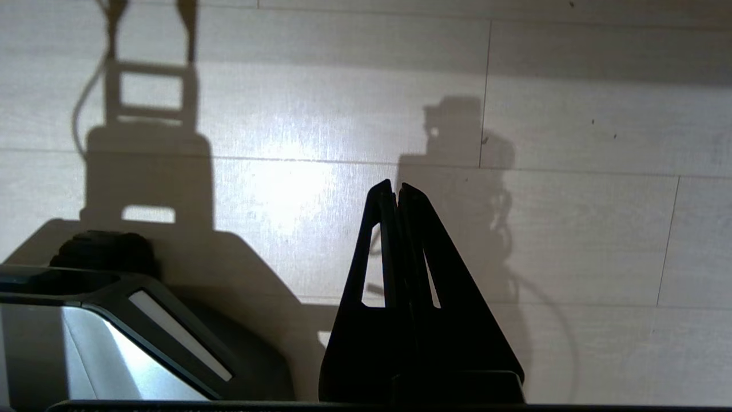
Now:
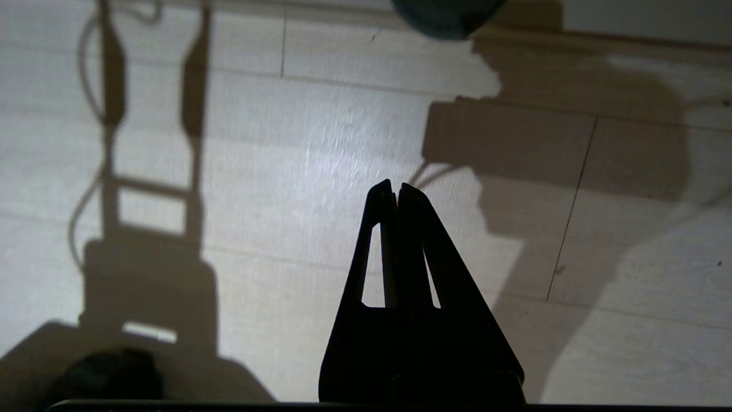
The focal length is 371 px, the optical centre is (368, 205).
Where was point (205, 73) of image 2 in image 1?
[196, 9]
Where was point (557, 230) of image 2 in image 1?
[477, 110]
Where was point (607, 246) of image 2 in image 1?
[515, 118]
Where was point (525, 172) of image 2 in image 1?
[447, 66]
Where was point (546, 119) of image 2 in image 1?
[457, 25]
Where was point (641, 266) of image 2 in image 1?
[542, 132]
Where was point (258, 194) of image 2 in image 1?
[244, 104]
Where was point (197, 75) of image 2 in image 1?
[190, 11]
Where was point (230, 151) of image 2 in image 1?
[219, 71]
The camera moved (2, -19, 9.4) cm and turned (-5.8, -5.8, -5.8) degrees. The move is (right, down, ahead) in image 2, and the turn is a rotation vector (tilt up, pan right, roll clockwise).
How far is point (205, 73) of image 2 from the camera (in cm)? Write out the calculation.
Same point in image 1: (196, 9)
Lens distortion: small
With the camera's turn undone = (196, 9) rotated by (5.8, 5.8, 5.8) degrees = (253, -48)
Shift in y = -48 − 73 = -121 px
Pixels from centre = -48 − 205 = -253 px
Depth = (focal length × move down − pixels from centre × move ahead) ÷ shift = (371 × (-19) − (-253) × 9.4) ÷ (-121) = (-7049 − (-2378.2)) ÷ (-121) = -4670.8 ÷ (-121) = 38.6 cm
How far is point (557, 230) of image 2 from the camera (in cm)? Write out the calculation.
Same point in image 1: (477, 110)
Lens distortion: small
With the camera's turn undone = (477, 110) rotated by (5.8, 5.8, 5.8) degrees = (535, 79)
Shift in y = 79 − 230 = -151 px
Pixels from centre = 79 − 205 = -126 px
Depth = (focal length × move down − pixels from centre × move ahead) ÷ shift = (371 × (-19) − (-126) × 9.4) ÷ (-151) = (-7049 − (-1184.4)) ÷ (-151) = -5864.6 ÷ (-151) = 38.8 cm
